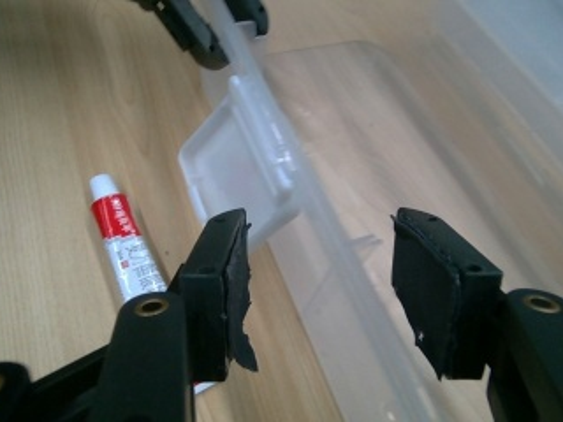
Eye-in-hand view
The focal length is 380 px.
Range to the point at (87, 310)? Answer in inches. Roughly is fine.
From the viewpoint of this photo, the point at (87, 310) is 8 inches away.

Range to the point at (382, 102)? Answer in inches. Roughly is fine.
From the viewpoint of this photo, the point at (382, 102) is 12 inches away.

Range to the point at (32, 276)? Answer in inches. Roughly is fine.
From the viewpoint of this photo, the point at (32, 276) is 8 inches away.

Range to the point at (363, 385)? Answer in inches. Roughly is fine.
From the viewpoint of this photo, the point at (363, 385) is 8 inches away.

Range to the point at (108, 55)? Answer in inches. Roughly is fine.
From the viewpoint of this photo, the point at (108, 55) is 12 inches away.

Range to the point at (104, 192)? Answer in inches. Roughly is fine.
From the viewpoint of this photo, the point at (104, 192) is 9 inches away.

